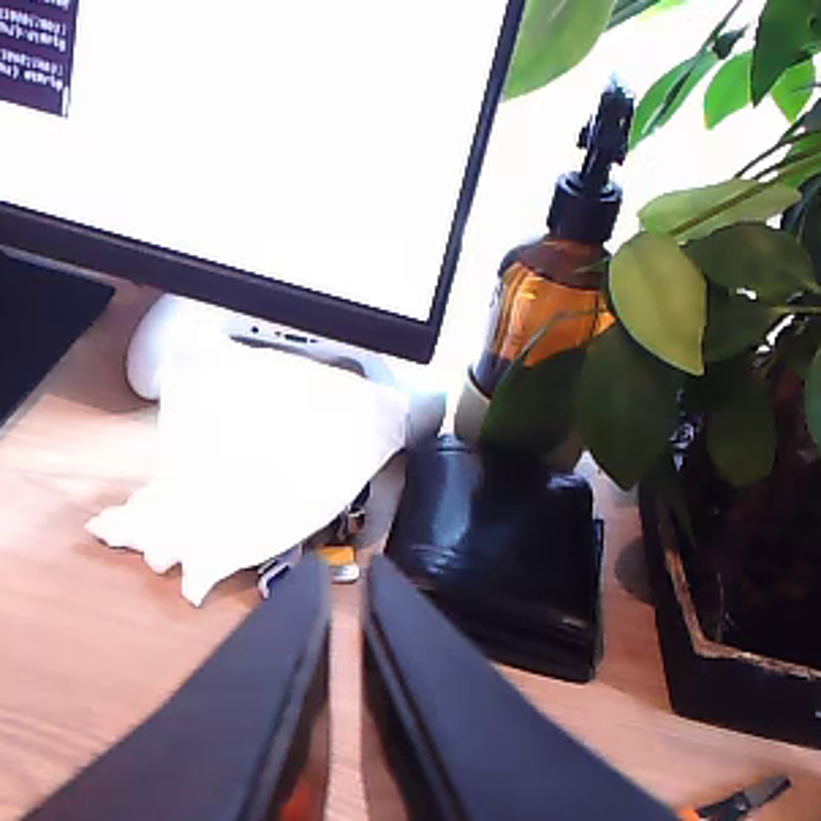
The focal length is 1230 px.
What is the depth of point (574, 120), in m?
0.57
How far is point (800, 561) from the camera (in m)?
0.54
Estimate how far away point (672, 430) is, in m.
0.45
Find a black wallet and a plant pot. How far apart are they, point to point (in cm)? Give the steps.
Black wallet: pixel (498, 536), depth ~ 52.5 cm
Plant pot: pixel (746, 691), depth ~ 47.5 cm
Offset across the image ~ 10.1 cm
Depth offset = 52.5 - 47.5 = 5.0 cm
Distance = sqrt(offset across the image**2 + depth offset**2) = sqrt(10.1**2 + 5.0**2) = 11.3 cm
